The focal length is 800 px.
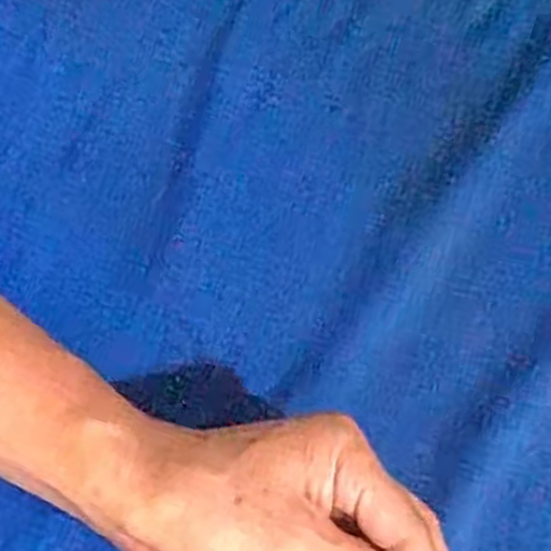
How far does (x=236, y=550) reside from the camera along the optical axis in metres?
0.298

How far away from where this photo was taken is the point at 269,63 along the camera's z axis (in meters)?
0.581

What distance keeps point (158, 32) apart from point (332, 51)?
13.3cm

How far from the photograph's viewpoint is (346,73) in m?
0.584

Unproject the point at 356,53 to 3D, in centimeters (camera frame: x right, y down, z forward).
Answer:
(5.9, -16.6, 58.3)

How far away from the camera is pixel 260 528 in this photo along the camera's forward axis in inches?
11.70

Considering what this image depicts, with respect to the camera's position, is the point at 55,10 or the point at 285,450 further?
the point at 55,10

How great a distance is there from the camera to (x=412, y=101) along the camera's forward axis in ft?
1.949

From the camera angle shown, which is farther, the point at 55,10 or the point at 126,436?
the point at 55,10

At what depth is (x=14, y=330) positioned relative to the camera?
0.341 meters

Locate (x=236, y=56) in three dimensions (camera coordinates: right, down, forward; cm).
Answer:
(-3.0, -16.6, 58.6)

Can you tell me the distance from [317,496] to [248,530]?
0.030 metres

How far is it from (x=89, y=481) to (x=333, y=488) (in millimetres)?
93

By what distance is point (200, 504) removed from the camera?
301mm

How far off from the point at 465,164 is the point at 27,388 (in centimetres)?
38.1

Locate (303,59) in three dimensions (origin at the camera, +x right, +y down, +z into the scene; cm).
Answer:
(2.0, -16.1, 58.2)

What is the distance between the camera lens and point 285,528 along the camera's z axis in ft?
0.971

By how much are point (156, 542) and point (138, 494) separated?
0.020 meters

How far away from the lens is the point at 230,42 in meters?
0.585

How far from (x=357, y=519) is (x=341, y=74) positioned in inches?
14.24
